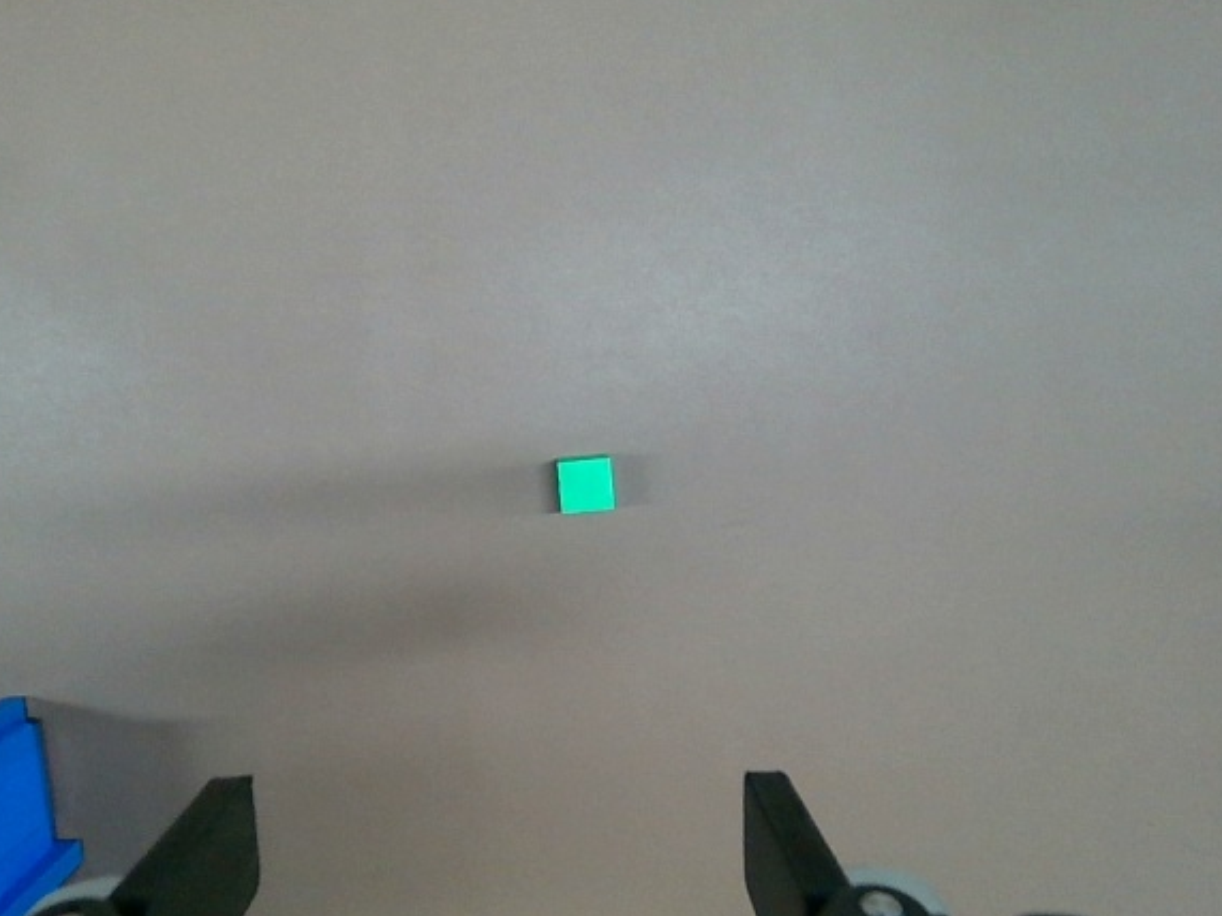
Q1. Any idea how wide the green cube is?
A1. Around 1.4 inches.

Q2. If I'm looking through this camera, how far away is the green cube?
A2. Around 22.0 inches.

